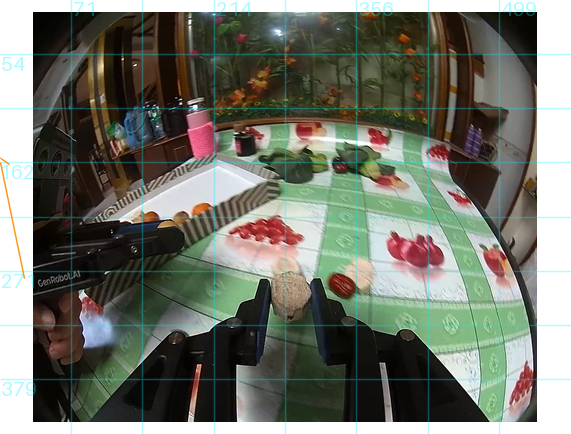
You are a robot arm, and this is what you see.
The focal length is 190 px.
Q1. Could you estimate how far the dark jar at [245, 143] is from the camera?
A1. It's roughly 45.9 cm from the lens.

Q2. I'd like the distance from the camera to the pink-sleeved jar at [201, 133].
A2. It's 45.6 cm away.

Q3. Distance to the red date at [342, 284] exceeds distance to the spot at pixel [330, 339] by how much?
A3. Around 9.5 cm, I think.

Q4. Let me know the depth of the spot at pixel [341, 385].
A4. Depth: 11.2 cm.

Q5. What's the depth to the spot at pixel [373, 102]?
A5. The camera is 95.6 cm from the spot at pixel [373, 102].

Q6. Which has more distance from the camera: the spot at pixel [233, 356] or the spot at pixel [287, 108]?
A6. The spot at pixel [287, 108].

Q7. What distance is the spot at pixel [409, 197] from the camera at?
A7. 30.1 cm or so.

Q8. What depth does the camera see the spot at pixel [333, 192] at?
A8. Roughly 31.5 cm.

